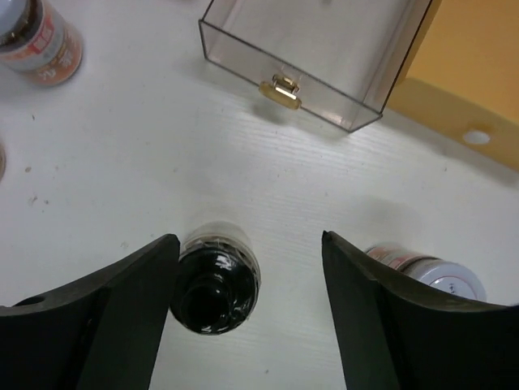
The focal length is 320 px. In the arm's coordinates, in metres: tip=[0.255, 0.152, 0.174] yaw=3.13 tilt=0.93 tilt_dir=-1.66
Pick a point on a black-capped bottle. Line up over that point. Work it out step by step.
Black-capped bottle: pixel (215, 280)
Spot straight below the gripper: (240, 227)
Offset right in the image: about -0.017 m
Offset up in the image: about -0.024 m
Image right, in the arm's axes = (cos(yaw), sin(yaw)) = (cos(3.13), sin(3.13)) = (-1.000, 0.012)
Image up, in the arm's axes = (-sin(yaw), cos(yaw)) = (-0.012, -1.000)
Move = offset right * image right + offset up * image up = -0.017 * (-1.000, 0.012) + (-0.024) * (-0.012, -1.000) = (0.017, 0.024) m
Target = tip + move = (0.255, 0.152) + (0.017, 0.024) = (0.272, 0.176) m
Distance to move = sqrt(0.017^2 + 0.024^2) = 0.029 m
Lined up to begin with (within 0.02 m)? 0.029 >= 0.02, so no
